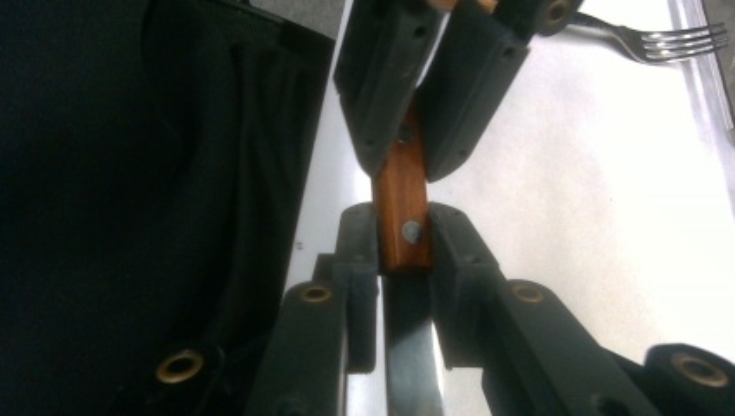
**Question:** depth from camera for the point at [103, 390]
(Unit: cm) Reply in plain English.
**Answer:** Looking through the camera, the point at [103, 390] is about 13.0 centimetres away.

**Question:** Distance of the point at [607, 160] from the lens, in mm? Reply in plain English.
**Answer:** The point at [607, 160] appears at a camera distance of 196 millimetres.

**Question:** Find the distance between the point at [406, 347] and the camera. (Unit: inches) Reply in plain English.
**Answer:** Along the camera's viewing axis, the point at [406, 347] is 3.2 inches out.

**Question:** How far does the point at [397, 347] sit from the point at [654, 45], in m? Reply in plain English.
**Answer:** The distance from the point at [654, 45] to the point at [397, 347] is 0.272 metres.

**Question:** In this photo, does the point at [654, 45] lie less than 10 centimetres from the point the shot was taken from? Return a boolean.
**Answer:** false

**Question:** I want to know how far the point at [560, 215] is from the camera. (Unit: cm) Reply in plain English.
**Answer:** The camera sees the point at [560, 215] at a depth of 17.6 centimetres.

